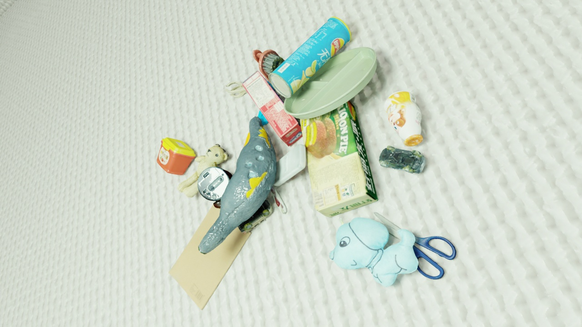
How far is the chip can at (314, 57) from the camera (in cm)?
95.6
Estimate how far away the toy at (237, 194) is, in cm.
92.5
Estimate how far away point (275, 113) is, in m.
0.974
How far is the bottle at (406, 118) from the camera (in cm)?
80.6
